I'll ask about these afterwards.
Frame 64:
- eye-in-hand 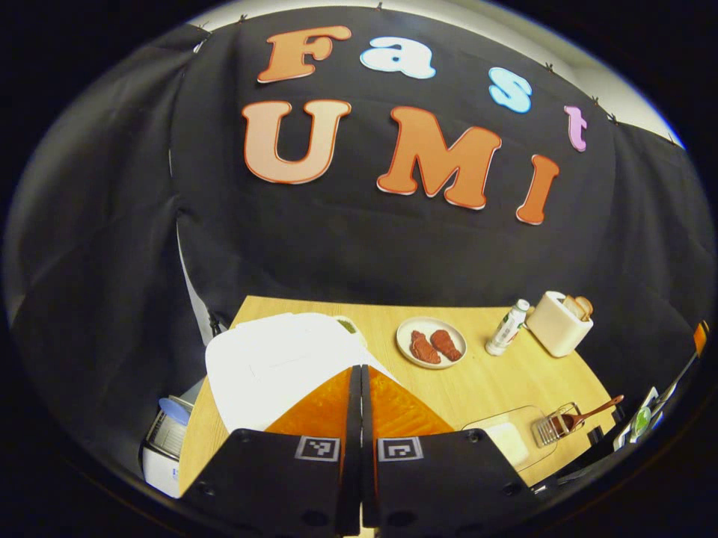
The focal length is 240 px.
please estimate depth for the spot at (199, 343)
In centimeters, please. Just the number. 94.3
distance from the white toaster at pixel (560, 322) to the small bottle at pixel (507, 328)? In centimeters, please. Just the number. 25.7
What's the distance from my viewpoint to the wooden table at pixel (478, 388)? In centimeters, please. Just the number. 40.5
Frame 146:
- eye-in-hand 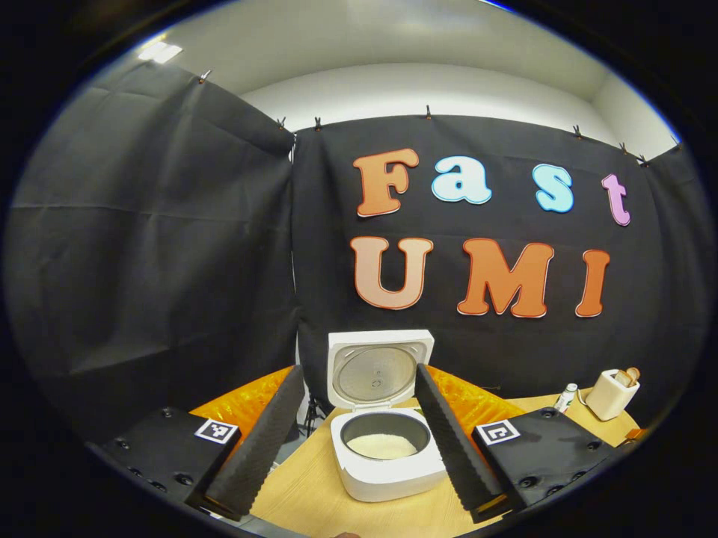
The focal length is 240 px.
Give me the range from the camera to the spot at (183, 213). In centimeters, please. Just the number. 55.6
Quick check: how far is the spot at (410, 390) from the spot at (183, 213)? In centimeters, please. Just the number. 82.3
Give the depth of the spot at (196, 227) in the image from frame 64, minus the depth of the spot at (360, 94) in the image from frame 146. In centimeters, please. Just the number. -26.7
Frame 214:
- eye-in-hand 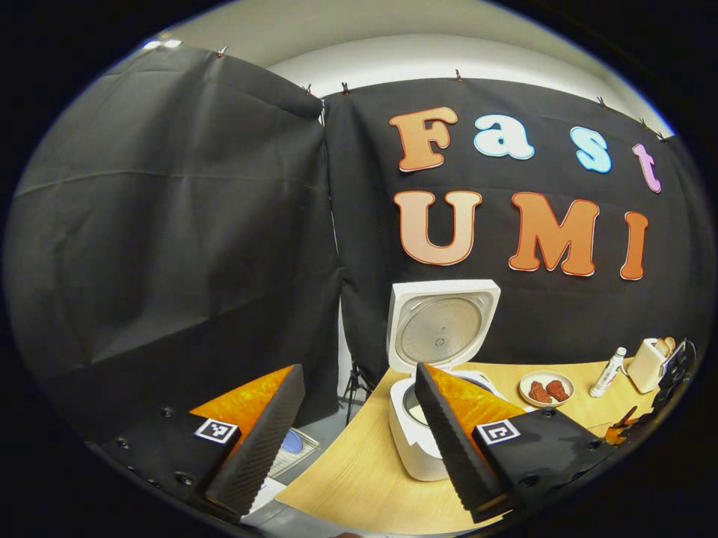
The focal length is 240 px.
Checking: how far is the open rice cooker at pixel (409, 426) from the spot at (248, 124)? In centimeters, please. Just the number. 102.1
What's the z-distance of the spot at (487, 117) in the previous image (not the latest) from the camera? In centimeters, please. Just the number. 74.7
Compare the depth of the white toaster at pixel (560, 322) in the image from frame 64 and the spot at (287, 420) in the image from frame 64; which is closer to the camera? spot at (287, 420) in the image from frame 64
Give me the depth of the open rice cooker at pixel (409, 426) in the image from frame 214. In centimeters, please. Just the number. 33.9
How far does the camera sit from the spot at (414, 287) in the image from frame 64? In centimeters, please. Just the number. 80.2
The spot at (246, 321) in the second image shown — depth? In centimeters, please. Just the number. 78.4
